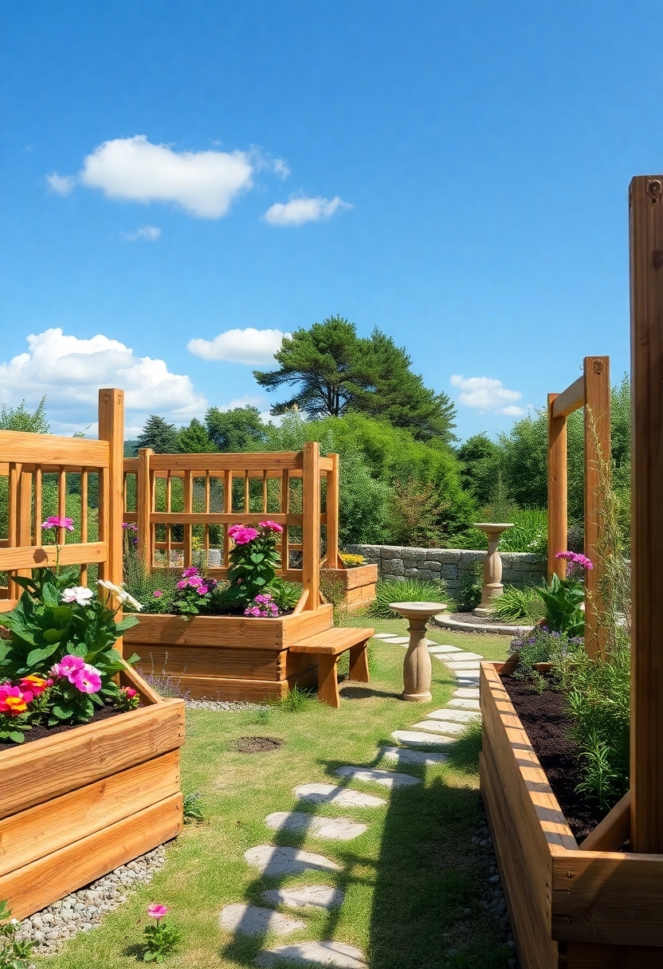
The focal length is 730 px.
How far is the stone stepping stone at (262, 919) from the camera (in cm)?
256.6
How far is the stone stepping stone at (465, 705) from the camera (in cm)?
583.2
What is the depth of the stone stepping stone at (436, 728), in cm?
516.2
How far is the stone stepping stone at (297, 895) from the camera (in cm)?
274.2
